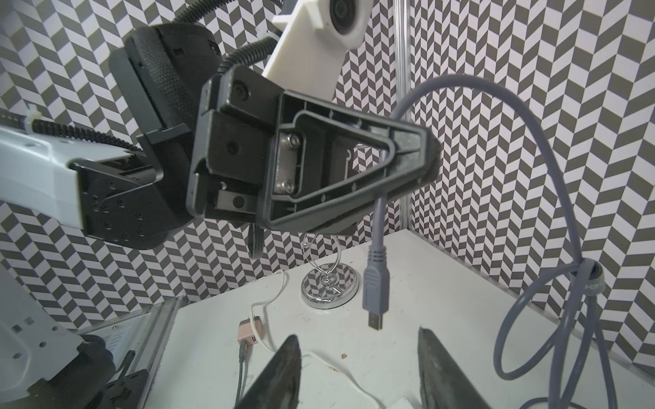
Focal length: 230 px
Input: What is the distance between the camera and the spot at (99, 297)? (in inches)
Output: 22.3
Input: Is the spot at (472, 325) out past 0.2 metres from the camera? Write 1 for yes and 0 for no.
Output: 1
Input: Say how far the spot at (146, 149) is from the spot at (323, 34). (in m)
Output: 0.145
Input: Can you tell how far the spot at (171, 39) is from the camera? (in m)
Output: 0.150
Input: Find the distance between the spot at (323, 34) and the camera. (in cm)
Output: 13.6
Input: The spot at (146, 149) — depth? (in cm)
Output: 16.6
